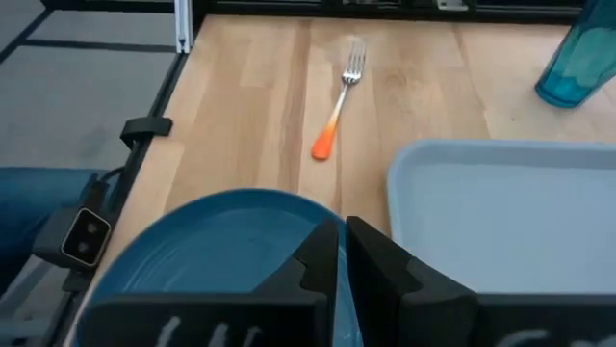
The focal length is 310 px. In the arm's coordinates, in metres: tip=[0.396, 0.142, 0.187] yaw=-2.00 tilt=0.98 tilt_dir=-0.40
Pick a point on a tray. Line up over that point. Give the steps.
Tray: pixel (503, 216)
Spot straight below the gripper: (333, 325)
Offset right in the picture ~ 0.178 m
Offset up in the picture ~ 0.100 m
Picture right, in the arm's axes = (cos(yaw), sin(yaw)) = (cos(-2.00), sin(-2.00)) = (-0.416, -0.909)
Picture up, in the arm's axes = (-sin(yaw), cos(yaw)) = (0.909, -0.416)
Move = offset right * picture right + offset up * picture up = 0.178 * (-0.416, -0.909) + 0.100 * (0.909, -0.416) = (0.017, -0.203) m
Goal = tip + move = (0.396, 0.142) + (0.017, -0.203) = (0.413, -0.061) m
Distance to move = sqrt(0.017**2 + (-0.203)**2) = 0.204 m
Lined up before moving (within 0.02 m)? 0.204 >= 0.02, so no
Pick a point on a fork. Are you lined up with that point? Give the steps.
Fork: pixel (351, 75)
Spot straight below the gripper: (333, 325)
Offset right in the picture ~ 0.039 m
Offset up in the picture ~ 0.312 m
Picture right, in the arm's axes = (cos(yaw), sin(yaw)) = (cos(-2.00), sin(-2.00)) = (-0.416, -0.909)
Picture up, in the arm's axes = (-sin(yaw), cos(yaw)) = (0.909, -0.416)
Move = offset right * picture right + offset up * picture up = 0.039 * (-0.416, -0.909) + 0.312 * (0.909, -0.416) = (0.267, -0.165) m
Goal = tip + move = (0.396, 0.142) + (0.267, -0.165) = (0.663, -0.023) m
Distance to move = sqrt(0.267**2 + (-0.165)**2) = 0.314 m
Lined up (within 0.02 m)? 0.314 >= 0.02, so no
